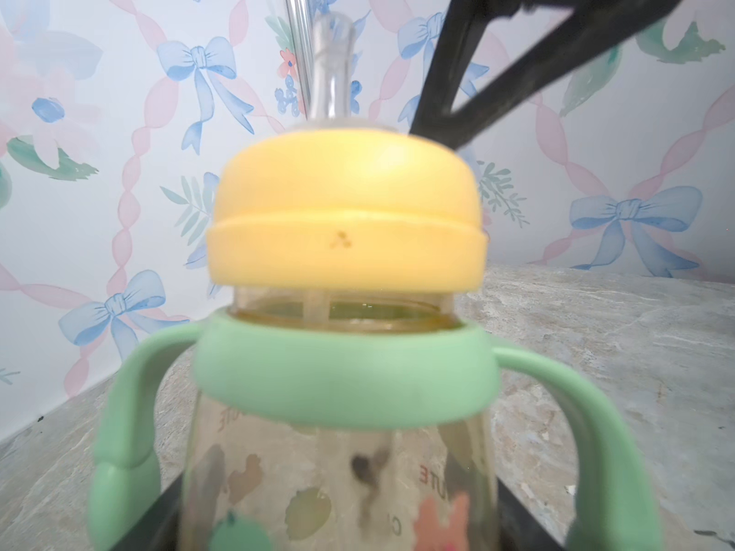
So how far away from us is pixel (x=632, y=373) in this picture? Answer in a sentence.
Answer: Along the camera's viewing axis, pixel (x=632, y=373) is 0.318 m out.
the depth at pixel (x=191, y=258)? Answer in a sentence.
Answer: The depth of pixel (x=191, y=258) is 0.526 m.
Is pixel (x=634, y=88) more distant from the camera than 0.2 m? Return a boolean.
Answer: True
